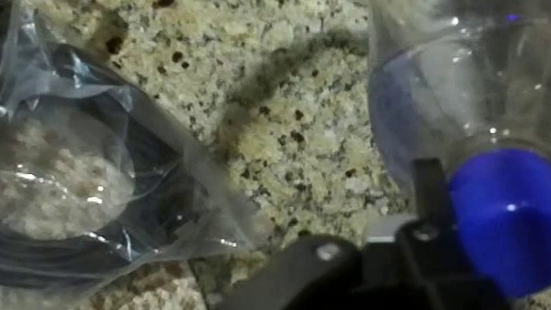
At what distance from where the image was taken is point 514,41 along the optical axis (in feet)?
0.556

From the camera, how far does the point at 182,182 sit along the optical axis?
0.344 m

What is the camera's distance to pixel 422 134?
169 mm

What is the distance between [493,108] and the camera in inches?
6.29

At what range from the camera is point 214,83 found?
1.139 ft

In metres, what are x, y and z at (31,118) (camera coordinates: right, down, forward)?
(-0.113, -0.018, 0.341)

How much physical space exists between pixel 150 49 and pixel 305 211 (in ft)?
0.389

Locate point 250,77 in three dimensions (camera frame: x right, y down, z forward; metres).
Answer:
(-0.012, -0.040, 0.344)

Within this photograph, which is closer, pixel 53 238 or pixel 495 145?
pixel 495 145

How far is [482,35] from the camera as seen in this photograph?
0.171 meters

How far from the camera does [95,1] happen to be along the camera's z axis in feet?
1.093

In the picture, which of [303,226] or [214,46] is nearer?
[214,46]

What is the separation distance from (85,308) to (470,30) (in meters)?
0.322

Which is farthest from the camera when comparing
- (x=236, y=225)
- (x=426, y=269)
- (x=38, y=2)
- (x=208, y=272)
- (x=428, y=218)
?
(x=208, y=272)

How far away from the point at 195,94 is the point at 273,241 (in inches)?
3.79

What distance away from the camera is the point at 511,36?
0.171 meters

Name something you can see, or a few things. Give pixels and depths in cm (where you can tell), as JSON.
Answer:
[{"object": "bottle", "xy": [478, 87], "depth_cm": 16.4}, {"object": "clear bag", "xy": [200, 205]}]

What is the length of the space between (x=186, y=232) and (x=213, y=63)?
88mm
